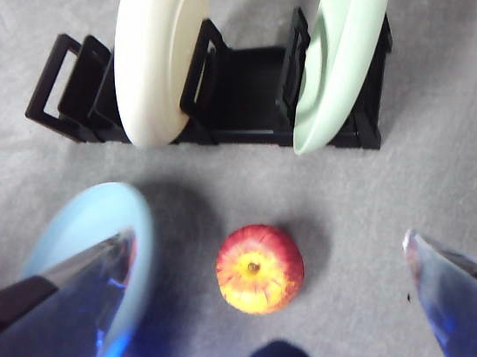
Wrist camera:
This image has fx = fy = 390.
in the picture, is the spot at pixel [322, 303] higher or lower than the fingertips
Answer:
The spot at pixel [322, 303] is lower in the picture.
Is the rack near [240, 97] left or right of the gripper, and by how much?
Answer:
3.6 centimeters left, roughly.
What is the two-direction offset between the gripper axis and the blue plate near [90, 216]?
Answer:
The gripper should go 20.7 centimeters left and 14.6 centimeters down.
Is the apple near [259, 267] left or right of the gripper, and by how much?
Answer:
1.0 centimeters left, roughly.
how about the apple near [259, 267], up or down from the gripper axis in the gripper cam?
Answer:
Go down.
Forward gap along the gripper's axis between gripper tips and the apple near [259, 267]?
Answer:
14.2 centimeters in the pointing direction.
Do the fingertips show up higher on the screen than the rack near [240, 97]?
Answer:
No.
